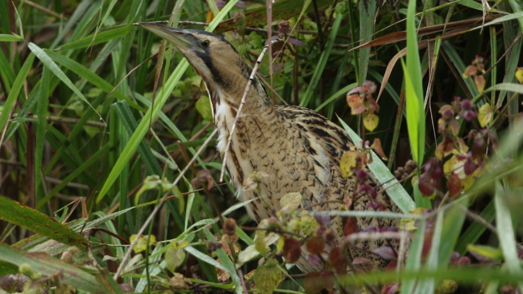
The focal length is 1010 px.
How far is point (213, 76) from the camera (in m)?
1.625
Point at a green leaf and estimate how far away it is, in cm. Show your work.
Pixel: (384, 175)
Edge pixels: (339, 117), (411, 210)
Size in pixels = √((411 − 339)² + (210 − 117)²) = 118 px
Physical size ≈ 15.7 cm
Depth = focal length × physical size ÷ size in pixels = 1010 × 15.7 ÷ 118 = 134.4 cm
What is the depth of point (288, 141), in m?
1.630
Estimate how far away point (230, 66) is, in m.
1.608
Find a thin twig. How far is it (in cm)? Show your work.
Pixel: (160, 205)
Edge pixels: (113, 277), (216, 128)
Size in pixels = √((216 − 113)² + (277 − 128)²) = 181 px
Physical size ≈ 22.0 cm
Depth = focal length × physical size ÷ size in pixels = 1010 × 22.0 ÷ 181 = 122.8 cm
